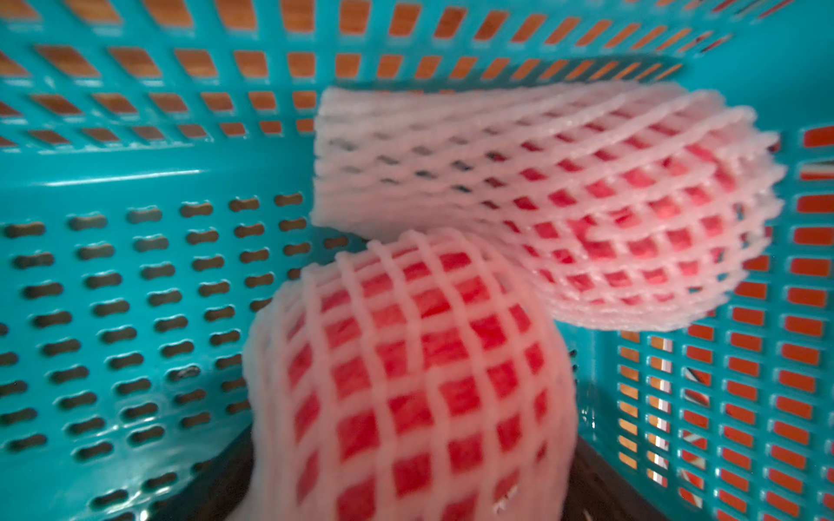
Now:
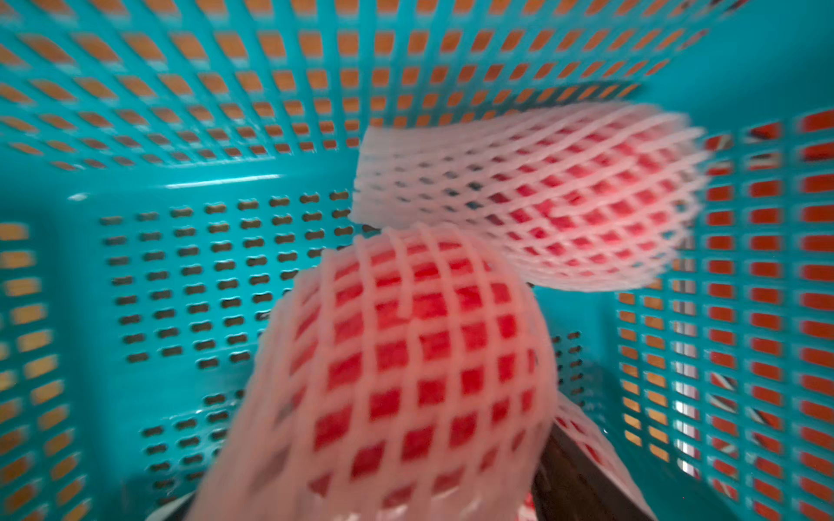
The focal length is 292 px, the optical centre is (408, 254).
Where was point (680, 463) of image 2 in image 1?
[680, 490]
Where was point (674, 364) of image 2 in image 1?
[684, 390]
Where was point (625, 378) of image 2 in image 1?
[623, 399]
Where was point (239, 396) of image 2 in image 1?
[152, 484]
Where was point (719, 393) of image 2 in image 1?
[735, 426]
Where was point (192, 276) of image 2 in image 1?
[58, 327]
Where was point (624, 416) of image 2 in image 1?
[620, 437]
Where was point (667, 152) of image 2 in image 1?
[744, 162]
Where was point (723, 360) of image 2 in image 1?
[745, 391]
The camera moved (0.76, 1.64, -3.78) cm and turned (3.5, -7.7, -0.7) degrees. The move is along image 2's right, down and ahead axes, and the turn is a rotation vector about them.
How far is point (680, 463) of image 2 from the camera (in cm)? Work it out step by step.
Match in image 1: (680, 490)
Lens distortion: small, but non-square pixels can throw off triangulation
Depth by eye ≈ 16.3 cm
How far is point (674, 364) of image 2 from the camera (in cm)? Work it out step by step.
Match in image 1: (684, 390)
Lens distortion: small
With the camera's turn undone = (684, 390) rotated by (-3.5, 7.7, 0.7) degrees = (780, 441)
Shift in x = 780 − 674 = 106 px
Pixels from centre = 780 − 408 = 372 px
Depth = (focal length × move right − pixels from centre × move ahead) ÷ shift = (292 × 0.76 − 372 × (-3.78)) ÷ 106 = (221.92 − (-1406.16)) ÷ 106 = 1628.08 ÷ 106 = 15.4 cm
